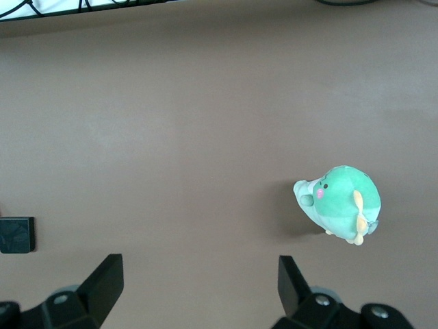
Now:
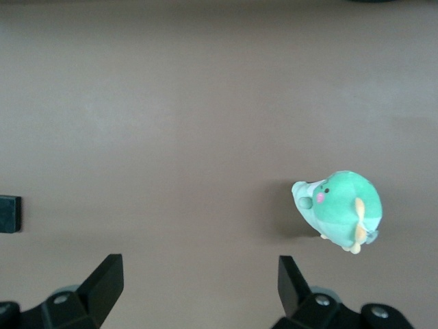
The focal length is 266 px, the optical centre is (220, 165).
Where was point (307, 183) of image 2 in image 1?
[307, 181]
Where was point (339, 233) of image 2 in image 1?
[342, 226]
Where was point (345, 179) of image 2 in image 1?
[342, 174]
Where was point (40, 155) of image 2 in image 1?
[49, 176]
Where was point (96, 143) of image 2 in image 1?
[102, 160]
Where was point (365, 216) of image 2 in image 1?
[364, 208]
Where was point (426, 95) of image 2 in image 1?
[415, 88]
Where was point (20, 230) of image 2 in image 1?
[34, 249]
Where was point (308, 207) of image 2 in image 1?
[310, 204]
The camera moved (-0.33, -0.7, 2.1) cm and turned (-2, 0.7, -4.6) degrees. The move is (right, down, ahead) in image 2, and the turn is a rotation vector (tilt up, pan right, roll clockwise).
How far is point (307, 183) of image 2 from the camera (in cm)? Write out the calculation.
In image 1: (307, 181)
Lens distortion: small
With the camera's turn undone = (307, 181) rotated by (2, -0.7, 4.6) degrees = (302, 178)
Parallax in x = 302 - 307 = -5 px, too small to triangulate
Estimated depth ≈ 55.2 cm
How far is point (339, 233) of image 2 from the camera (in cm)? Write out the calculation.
In image 1: (342, 226)
Lens distortion: small
With the camera's turn undone = (342, 226) rotated by (2, -0.7, 4.6) degrees = (332, 225)
Parallax in y = 225 - 233 = -8 px, too small to triangulate
Estimated depth ≈ 41.8 cm
